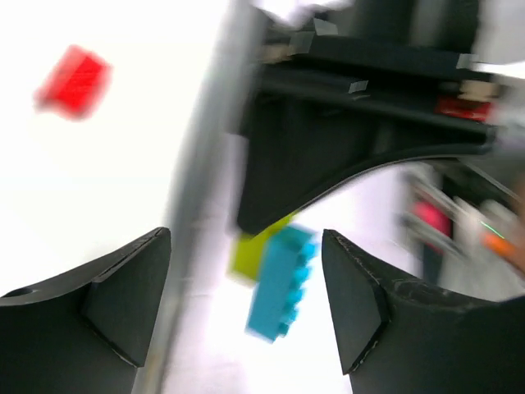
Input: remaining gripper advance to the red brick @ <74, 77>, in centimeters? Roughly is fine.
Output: roughly 18 cm
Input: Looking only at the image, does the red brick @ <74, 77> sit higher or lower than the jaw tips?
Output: higher
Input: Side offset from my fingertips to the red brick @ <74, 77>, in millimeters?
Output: left by 156 mm
